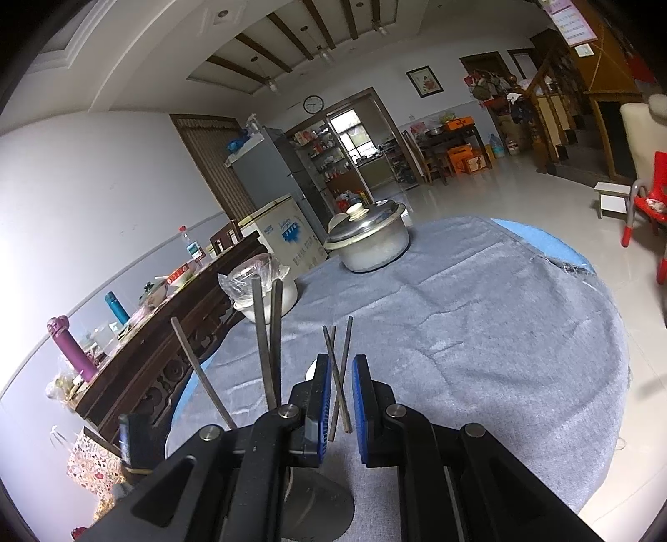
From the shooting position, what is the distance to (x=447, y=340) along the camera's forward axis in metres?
0.305

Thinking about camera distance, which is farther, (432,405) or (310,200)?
(310,200)

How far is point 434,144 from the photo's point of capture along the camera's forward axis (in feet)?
11.015

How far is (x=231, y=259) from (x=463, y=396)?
893mm

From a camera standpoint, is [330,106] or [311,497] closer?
[311,497]

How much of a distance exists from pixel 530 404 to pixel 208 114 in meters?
4.227

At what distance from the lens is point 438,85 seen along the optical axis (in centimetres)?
317.4

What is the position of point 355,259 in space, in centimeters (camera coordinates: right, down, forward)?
(4.1, -8.1, 58.9)

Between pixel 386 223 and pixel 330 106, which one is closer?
pixel 386 223

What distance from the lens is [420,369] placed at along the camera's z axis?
0.960 ft

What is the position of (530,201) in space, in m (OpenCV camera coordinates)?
(1.728, -0.834, 1.709)

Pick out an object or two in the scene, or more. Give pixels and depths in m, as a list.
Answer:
- white box (288,233): 2.259 m

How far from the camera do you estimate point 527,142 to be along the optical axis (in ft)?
9.358

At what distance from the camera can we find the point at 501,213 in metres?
1.813

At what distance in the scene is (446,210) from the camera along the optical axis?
247.5 centimetres

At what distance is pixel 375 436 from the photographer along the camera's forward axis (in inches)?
2.78

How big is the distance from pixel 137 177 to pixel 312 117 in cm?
348.5

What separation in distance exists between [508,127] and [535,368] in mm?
5035
